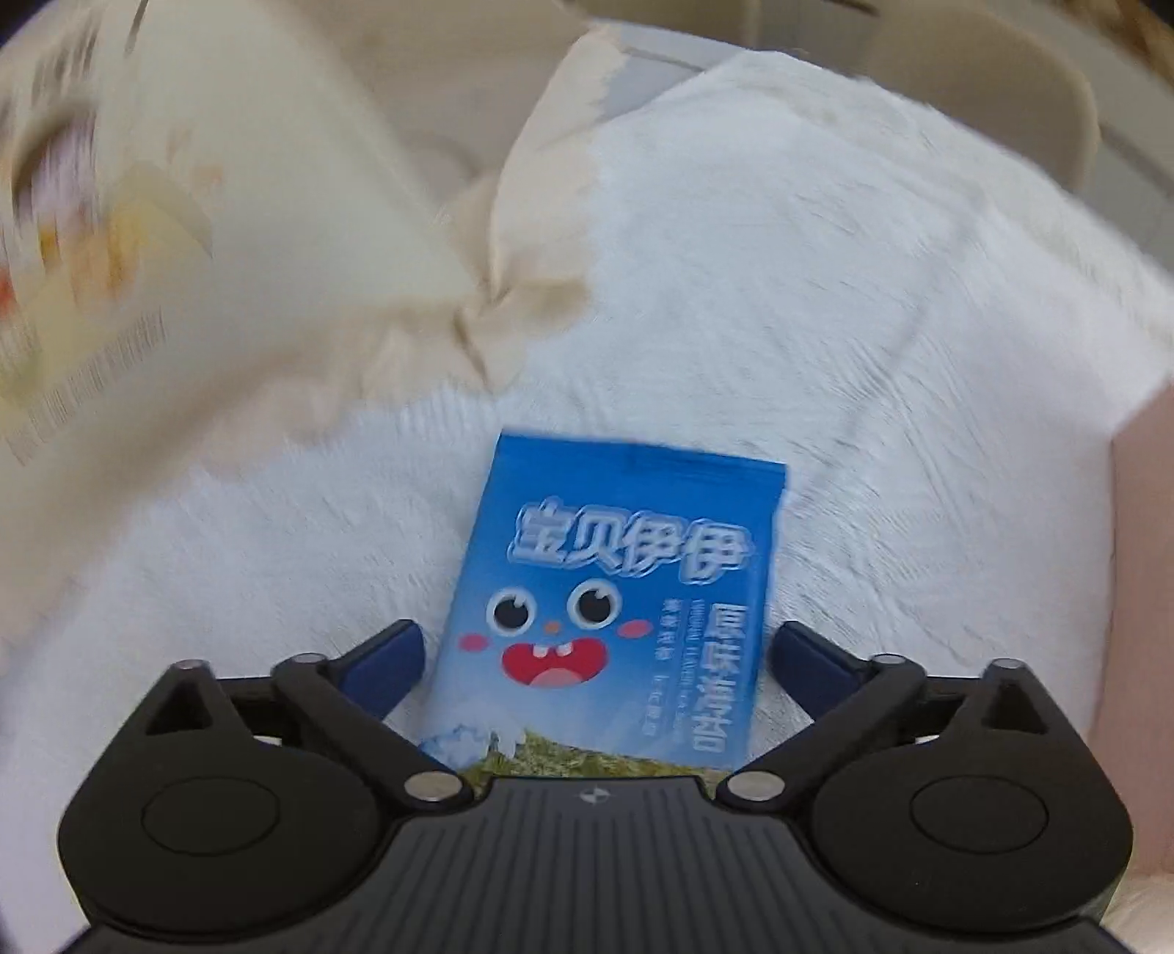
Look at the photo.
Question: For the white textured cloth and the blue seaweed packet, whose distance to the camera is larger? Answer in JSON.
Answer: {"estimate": "white textured cloth"}

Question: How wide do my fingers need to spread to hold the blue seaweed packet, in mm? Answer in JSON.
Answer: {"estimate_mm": 80}

